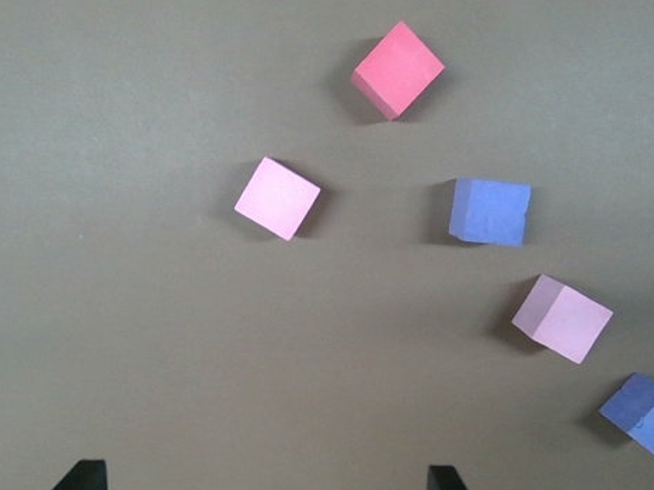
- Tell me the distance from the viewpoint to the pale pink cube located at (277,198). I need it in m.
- 0.531 meters
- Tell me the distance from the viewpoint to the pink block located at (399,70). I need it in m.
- 0.503 meters
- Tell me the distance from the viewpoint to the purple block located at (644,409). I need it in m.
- 0.573 meters
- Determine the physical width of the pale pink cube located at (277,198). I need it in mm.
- 64 millimeters
